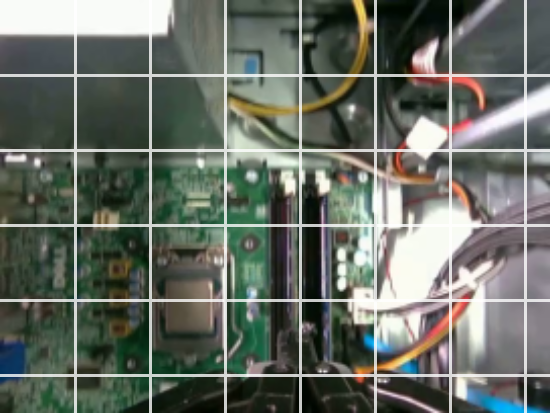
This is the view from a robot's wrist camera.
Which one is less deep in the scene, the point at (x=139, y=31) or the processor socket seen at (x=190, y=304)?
The point at (x=139, y=31) is nearer.
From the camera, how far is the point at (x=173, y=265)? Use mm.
Approximately 214 mm.
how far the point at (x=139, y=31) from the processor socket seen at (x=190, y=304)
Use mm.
My estimate is 166 mm.
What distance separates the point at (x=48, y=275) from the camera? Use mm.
Around 216 mm.
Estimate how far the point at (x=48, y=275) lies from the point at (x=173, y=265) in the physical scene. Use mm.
I'd say 82 mm.
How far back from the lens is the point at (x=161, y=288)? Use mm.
The point at (x=161, y=288) sits about 213 mm away.
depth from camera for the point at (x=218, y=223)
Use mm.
Looks like 220 mm.
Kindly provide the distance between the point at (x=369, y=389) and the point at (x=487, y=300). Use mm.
Approximately 191 mm.
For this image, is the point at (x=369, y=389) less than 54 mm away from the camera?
no
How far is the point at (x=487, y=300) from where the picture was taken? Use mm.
The point at (x=487, y=300) sits about 240 mm away.
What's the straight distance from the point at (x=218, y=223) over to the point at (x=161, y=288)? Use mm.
Close to 54 mm.
